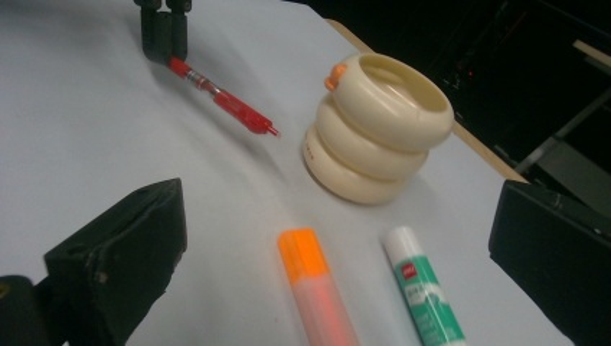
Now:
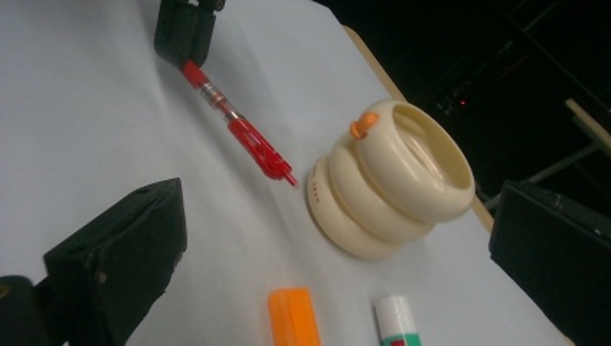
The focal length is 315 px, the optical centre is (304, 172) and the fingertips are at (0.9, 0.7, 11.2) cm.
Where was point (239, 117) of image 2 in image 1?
[221, 91]
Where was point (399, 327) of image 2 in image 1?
[406, 252]
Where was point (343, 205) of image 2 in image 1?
[336, 156]
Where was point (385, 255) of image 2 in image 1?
[389, 198]
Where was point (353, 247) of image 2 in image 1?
[355, 194]
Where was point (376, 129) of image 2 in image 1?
[346, 76]
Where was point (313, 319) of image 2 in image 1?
[320, 251]
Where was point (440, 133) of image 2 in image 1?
[415, 75]
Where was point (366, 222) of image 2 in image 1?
[360, 167]
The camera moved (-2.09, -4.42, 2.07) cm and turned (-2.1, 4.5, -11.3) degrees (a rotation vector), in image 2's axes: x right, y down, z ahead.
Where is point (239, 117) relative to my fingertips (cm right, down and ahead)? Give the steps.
In image 1: (221, 91)
Lens distortion: small
Corrected for the turn = (221, 91) rotated by (2.1, -4.5, 11.3) degrees = (212, 59)
Parallax in y = 59 - 117 = -58 px
Pixels from centre = 59 - 172 = -113 px
Depth = (focal length * move down - pixels from centre * move ahead) / parallax = (315 * (-4.42) - (-113) * 2.07) / (-58) = (-1392.3 - (-233.91)) / (-58) = -1158.39 / (-58) = 20.0 cm
Right of the camera = (x - centre x) * depth / focal length = (239 - 304) * 20.0 / 315 = -4.1 cm
Down from the camera = (y - centre y) * depth / focal length = (117 - 172) * 20.0 / 315 = -3.5 cm
From the fingertips = (right, down, depth) - fingertips = (-4.1, -3.5, 20.0) - (0.9, 0.7, 11.2) = (-5.0, -4.2, 8.8) cm
Between the fingers? no
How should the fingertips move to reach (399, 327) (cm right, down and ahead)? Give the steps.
In image 1: (406, 252)
Lens distortion: small
Corrected for the turn = (406, 252) rotated by (2.1, -4.5, 11.3) degrees = (363, 254)
Parallax in y = 254 - 327 = -73 px
Pixels from centre = 254 - 172 = 82 px
Depth = (focal length * move down - pixels from centre * move ahead) / parallax = (315 * (-4.42) - 82 * 2.07) / (-73) = (-1392.3 - 169.74) / (-73) = -1562.04 / (-73) = 21.4 cm
Right of the camera ~ 6.5 cm
Down from the camera ~ 10.7 cm
From the fingertips = (right, down, depth) - fingertips = (6.5, 10.7, 21.4) - (0.9, 0.7, 11.2) = (5.6, 10.0, 10.2) cm
Between the fingers? no
